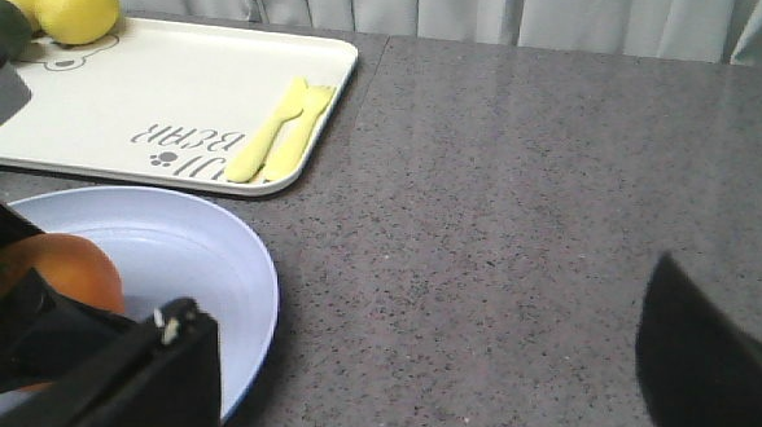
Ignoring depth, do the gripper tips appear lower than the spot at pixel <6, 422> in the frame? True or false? False
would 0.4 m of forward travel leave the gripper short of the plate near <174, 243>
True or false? False
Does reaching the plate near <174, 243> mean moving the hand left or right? left
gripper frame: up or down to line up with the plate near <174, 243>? Down
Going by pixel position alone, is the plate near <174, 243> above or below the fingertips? Above
